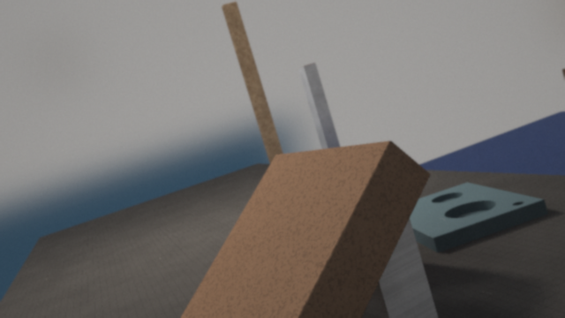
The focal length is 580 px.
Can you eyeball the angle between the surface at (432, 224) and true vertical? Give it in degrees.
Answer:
90
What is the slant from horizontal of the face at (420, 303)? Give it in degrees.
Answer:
90
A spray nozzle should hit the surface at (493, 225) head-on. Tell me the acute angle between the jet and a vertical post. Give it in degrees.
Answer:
90
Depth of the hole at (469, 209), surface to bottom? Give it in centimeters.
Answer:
1.0
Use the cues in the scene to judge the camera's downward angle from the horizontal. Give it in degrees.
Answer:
6
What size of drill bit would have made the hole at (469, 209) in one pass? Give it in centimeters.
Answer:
4.9
